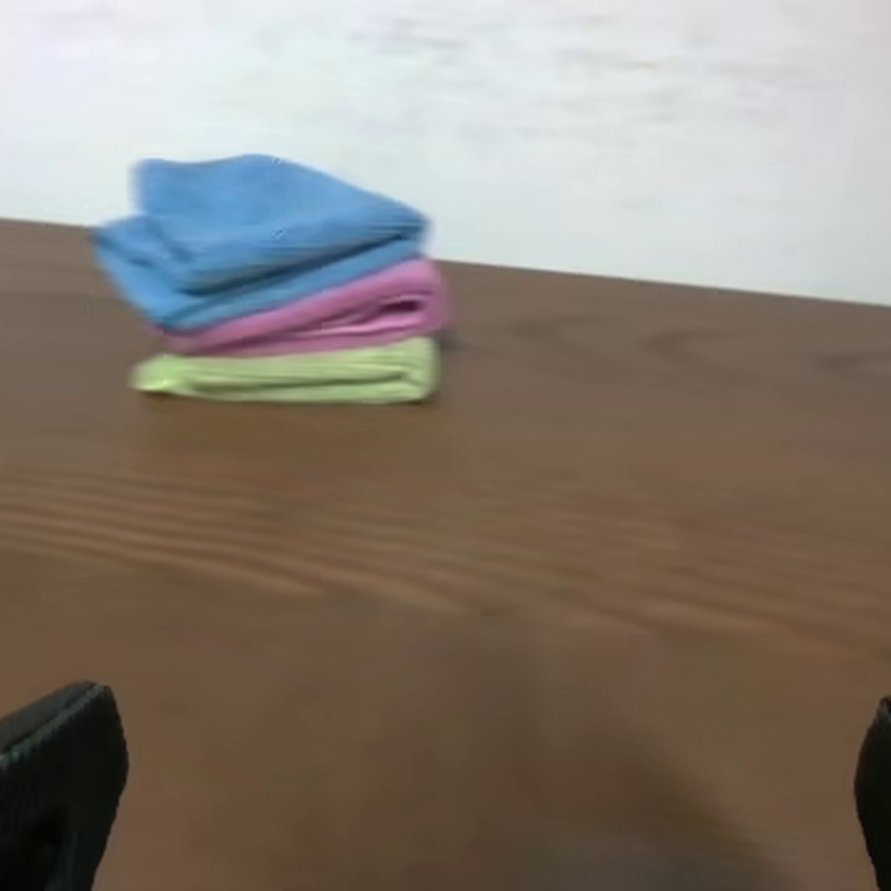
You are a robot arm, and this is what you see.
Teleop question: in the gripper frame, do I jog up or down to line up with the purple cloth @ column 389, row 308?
In the end effector's frame, the vertical direction toward the purple cloth @ column 389, row 308 is down.

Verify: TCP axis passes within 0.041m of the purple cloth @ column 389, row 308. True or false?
false

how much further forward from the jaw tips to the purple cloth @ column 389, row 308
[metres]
The approach depth from the fingertips to the purple cloth @ column 389, row 308 is about 0.369m.

